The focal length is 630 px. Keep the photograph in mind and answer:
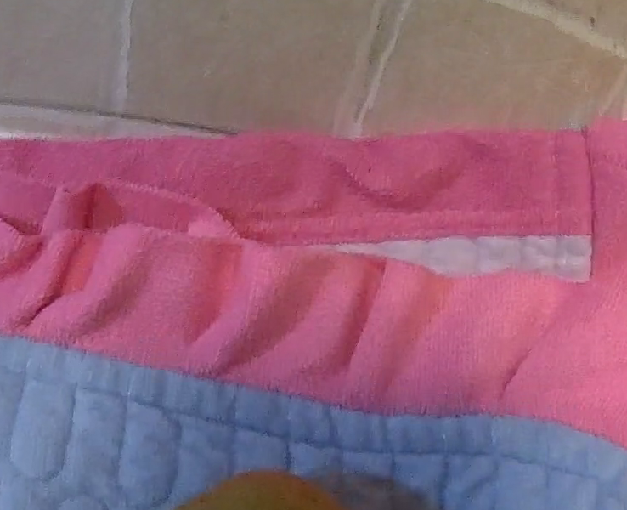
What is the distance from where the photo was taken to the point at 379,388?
0.184 metres

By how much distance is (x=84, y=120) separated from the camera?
0.203 metres

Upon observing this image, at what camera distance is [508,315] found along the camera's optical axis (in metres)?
0.186

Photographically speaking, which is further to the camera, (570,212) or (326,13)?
(570,212)

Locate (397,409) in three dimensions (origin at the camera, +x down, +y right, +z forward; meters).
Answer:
(0.045, 0.025, 0.183)

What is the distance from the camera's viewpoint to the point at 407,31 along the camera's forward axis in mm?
174

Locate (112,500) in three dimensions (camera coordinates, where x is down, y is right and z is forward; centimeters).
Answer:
(6.4, -5.4, 15.5)

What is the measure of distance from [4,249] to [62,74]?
0.060 metres

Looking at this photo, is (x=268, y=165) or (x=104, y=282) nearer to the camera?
(x=104, y=282)

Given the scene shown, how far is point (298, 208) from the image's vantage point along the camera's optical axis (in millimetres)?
196

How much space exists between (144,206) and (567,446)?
0.142 m

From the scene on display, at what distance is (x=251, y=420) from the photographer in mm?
177

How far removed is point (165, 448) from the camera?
0.167m

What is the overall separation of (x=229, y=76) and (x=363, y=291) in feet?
0.254

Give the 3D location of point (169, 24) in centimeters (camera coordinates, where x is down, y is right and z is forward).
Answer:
(-6.9, -4.1, 17.7)

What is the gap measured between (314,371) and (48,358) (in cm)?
7.9

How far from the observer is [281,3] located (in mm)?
170

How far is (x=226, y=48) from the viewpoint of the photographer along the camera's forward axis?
183 mm

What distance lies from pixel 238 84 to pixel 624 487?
0.532ft

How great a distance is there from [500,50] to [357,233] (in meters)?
0.072

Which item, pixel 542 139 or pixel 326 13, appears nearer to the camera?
pixel 326 13
